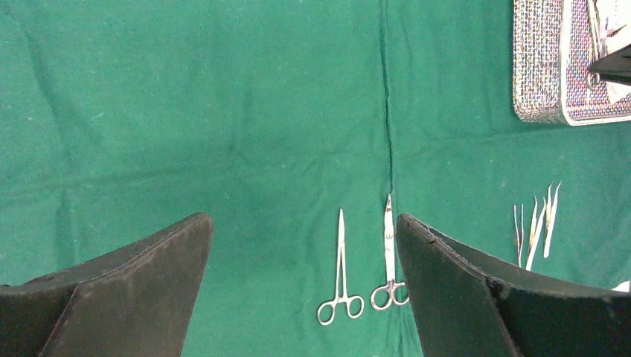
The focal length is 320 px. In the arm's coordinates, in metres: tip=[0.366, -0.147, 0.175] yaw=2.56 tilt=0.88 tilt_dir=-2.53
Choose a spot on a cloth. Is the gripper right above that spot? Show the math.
Cloth: pixel (242, 109)
Where the gripper would land: (239, 186)
Gap right in the image ≈ 0.003 m
Gap up in the image ≈ 0.070 m
Image right, in the arm's axes = (cos(yaw), sin(yaw)) = (cos(2.56), sin(2.56)) = (-0.836, 0.549)
Image up, in the arm's axes = (-sin(yaw), cos(yaw)) = (-0.549, -0.836)
Move = gap right × image right + gap up × image up = 0.003 × (-0.836, 0.549) + 0.070 × (-0.549, -0.836) = (-0.041, -0.057) m
Goal = tip + move = (0.366, -0.147) + (-0.041, -0.057) = (0.325, -0.204) m
Length of the move = √((-0.041)² + (-0.057)²) = 0.070 m
Lined up (within 0.02 m)? 0.070 ≥ 0.02, so no
